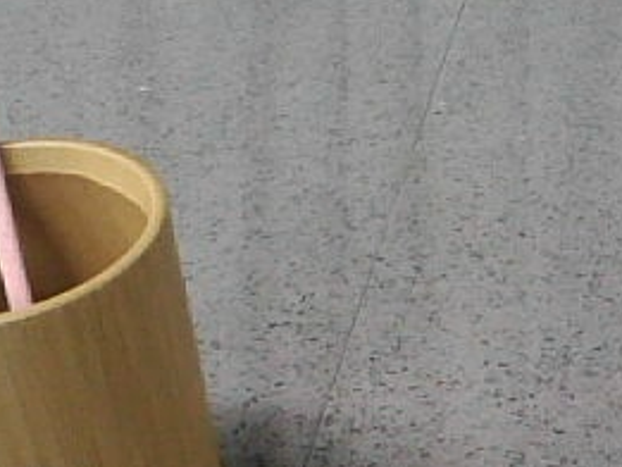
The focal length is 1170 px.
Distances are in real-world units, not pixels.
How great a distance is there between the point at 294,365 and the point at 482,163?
158 millimetres

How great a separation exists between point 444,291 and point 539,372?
61mm

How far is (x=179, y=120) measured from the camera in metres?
0.610

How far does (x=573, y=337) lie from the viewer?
0.440 metres

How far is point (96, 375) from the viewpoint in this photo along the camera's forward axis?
290 mm

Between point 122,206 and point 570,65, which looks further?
point 570,65

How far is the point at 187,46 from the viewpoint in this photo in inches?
26.75

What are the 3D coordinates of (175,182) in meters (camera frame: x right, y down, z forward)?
(-0.063, -0.024, 0.561)

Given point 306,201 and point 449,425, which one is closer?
point 449,425

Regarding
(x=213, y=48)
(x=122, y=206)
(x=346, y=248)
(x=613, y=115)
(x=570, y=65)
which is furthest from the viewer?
(x=213, y=48)

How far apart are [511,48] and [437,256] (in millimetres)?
195

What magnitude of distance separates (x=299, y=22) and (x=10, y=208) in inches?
15.30

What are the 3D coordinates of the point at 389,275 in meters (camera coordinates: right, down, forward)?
(0.033, 0.017, 0.485)

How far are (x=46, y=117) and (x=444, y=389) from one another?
11.65 inches

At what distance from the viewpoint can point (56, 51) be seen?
689mm

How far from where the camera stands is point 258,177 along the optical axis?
0.558m

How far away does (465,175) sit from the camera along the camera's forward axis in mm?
542

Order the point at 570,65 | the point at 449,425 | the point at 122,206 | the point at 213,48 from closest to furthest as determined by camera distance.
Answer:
1. the point at 122,206
2. the point at 449,425
3. the point at 570,65
4. the point at 213,48

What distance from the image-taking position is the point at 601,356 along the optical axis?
430mm

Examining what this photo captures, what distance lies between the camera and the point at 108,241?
0.340m

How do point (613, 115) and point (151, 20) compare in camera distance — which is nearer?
point (613, 115)

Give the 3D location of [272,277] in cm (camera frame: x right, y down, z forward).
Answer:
(-1.6, 1.8, 49.2)

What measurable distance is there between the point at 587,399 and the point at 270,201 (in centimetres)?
18.8
